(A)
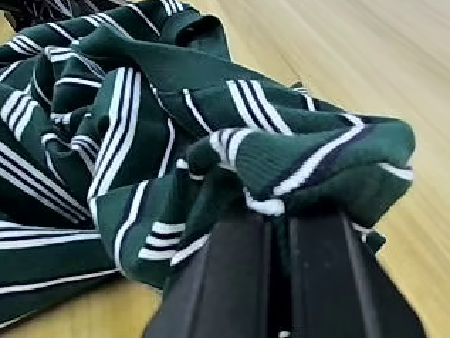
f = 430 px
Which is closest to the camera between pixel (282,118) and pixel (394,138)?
pixel (394,138)
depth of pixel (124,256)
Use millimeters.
129
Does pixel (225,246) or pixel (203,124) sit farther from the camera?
pixel (203,124)
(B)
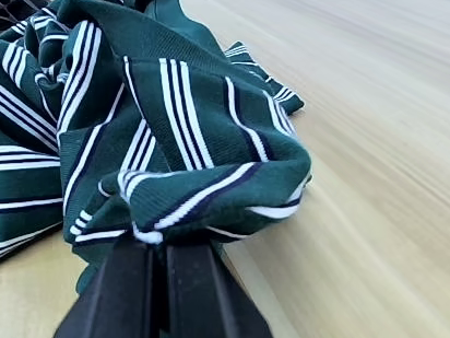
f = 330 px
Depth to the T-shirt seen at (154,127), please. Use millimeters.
114
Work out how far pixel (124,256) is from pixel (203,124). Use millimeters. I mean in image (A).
43
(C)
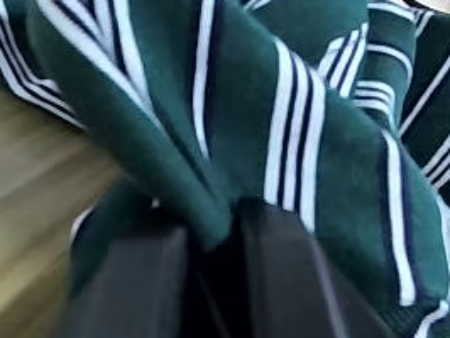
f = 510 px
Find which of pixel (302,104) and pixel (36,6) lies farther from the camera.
pixel (302,104)
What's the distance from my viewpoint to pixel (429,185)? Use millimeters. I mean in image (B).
196
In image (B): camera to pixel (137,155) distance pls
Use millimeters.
118
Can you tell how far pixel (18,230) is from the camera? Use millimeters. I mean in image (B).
135
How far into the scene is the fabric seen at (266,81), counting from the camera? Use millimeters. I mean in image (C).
99
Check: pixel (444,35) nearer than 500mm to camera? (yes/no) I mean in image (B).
Yes.
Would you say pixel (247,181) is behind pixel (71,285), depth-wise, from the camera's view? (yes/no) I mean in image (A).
No.
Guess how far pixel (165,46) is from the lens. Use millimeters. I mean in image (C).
90
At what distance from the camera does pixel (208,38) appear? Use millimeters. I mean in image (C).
93
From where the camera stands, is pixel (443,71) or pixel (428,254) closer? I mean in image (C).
pixel (428,254)
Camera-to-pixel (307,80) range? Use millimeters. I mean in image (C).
103
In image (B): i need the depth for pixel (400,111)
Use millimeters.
258
